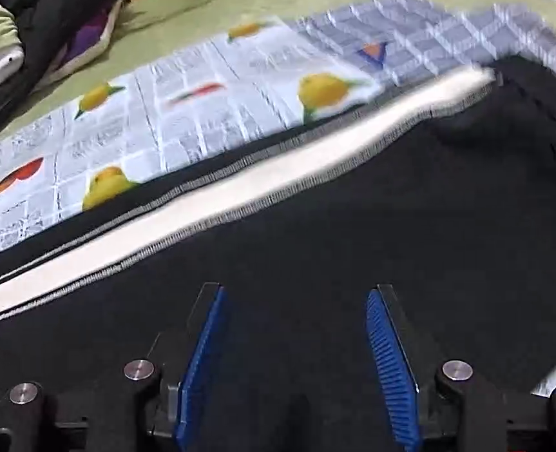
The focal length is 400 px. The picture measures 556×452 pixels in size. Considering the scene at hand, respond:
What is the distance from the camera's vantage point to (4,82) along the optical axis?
56.4cm

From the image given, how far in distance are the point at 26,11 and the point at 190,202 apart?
0.668m

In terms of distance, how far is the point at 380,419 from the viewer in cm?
16.8

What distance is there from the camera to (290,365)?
0.653 feet

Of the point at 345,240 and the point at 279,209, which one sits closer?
the point at 345,240

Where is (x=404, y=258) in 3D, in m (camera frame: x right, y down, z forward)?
(0.073, 0.019, 0.222)

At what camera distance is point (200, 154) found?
36.9 centimetres

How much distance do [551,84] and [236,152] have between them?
261 millimetres

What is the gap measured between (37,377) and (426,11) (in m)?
0.645

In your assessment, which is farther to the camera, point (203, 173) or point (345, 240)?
point (203, 173)

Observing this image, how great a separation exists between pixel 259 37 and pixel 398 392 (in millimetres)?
533

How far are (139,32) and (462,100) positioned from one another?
0.710m

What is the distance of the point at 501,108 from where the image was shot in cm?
24.5

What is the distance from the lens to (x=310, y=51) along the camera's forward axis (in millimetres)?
469

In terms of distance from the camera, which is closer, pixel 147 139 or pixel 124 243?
pixel 124 243

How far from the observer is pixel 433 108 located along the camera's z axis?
0.921 ft

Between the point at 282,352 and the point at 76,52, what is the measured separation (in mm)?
707

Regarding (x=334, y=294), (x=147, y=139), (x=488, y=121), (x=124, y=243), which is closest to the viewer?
(x=334, y=294)

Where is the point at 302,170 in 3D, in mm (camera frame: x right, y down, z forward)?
(18, -41, 294)

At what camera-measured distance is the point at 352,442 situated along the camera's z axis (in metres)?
0.164

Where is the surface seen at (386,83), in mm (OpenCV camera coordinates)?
(112, -146, 382)

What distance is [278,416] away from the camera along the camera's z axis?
7.14 inches

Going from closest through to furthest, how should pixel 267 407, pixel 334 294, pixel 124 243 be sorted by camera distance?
pixel 267 407 < pixel 334 294 < pixel 124 243
